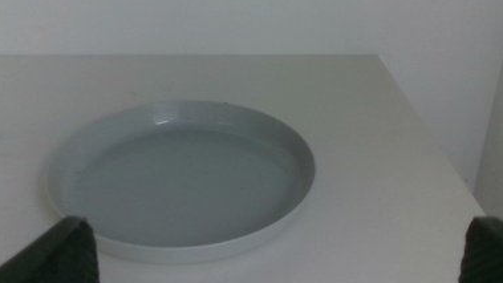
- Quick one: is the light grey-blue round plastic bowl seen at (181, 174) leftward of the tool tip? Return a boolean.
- true
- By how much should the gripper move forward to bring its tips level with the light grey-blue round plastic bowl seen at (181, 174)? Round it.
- ~12in
